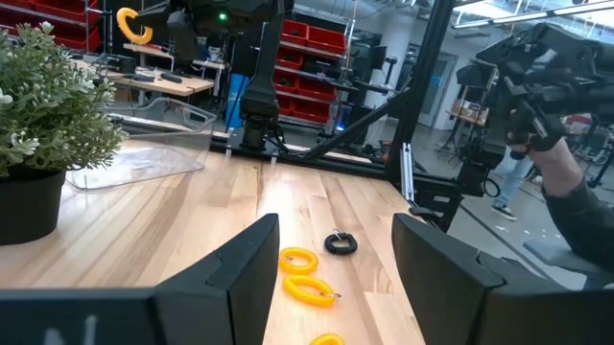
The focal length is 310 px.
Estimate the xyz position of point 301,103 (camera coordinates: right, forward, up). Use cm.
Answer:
(-9.8, 385.0, 89.2)

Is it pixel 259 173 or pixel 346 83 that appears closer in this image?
pixel 259 173

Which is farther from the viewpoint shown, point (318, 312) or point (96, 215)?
point (96, 215)

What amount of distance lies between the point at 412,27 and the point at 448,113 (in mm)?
1252

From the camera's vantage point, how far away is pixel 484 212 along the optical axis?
3634mm

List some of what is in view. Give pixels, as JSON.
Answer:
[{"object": "clear bin", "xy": [145, 144]}]

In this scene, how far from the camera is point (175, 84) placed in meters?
1.99

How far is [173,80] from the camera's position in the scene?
6.913ft

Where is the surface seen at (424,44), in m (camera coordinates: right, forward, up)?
(0.267, 0.718, 0.304)

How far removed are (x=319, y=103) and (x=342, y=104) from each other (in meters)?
0.27

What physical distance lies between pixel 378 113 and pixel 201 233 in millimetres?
540

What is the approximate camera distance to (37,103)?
0.909 ft

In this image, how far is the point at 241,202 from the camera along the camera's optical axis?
0.53m

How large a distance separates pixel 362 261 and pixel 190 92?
5.879ft

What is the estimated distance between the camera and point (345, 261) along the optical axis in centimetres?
43.5

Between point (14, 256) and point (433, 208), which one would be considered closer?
point (14, 256)

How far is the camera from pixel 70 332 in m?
0.04

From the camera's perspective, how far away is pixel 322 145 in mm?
809
